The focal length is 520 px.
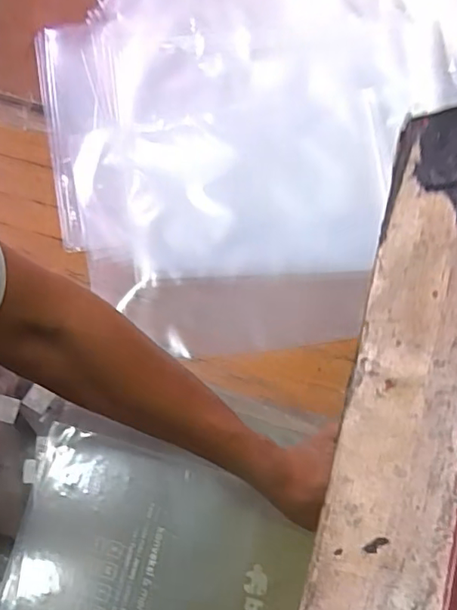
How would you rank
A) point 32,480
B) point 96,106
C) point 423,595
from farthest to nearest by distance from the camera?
1. point 96,106
2. point 32,480
3. point 423,595

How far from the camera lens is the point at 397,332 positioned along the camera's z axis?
0.498 feet

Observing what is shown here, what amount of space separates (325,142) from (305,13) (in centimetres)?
15.2

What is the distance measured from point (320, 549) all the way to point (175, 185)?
540 mm

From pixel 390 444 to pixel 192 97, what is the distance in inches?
23.38

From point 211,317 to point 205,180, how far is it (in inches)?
6.27

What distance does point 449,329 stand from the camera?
0.480ft

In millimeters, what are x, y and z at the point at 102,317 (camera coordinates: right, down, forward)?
(-91, 11, 363)

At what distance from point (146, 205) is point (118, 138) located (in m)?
0.09

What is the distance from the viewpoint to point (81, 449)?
0.51 meters

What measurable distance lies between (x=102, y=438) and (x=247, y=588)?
0.21 meters

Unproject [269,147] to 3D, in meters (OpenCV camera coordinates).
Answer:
(0.036, -0.170, 0.672)

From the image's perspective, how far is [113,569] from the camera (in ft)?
1.55

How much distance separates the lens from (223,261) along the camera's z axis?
625 mm

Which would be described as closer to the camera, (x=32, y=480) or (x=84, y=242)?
(x=32, y=480)

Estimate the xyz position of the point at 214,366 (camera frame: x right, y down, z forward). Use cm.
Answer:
(-1.9, 7.3, 57.7)

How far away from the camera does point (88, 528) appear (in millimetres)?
483

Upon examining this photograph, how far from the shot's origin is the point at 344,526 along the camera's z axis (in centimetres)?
13.0

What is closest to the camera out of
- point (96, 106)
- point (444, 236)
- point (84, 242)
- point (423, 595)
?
point (423, 595)

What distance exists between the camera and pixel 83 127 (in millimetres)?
644

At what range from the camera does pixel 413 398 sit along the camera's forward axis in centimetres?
14.1

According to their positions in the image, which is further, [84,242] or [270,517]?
[84,242]

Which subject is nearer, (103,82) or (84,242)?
(84,242)
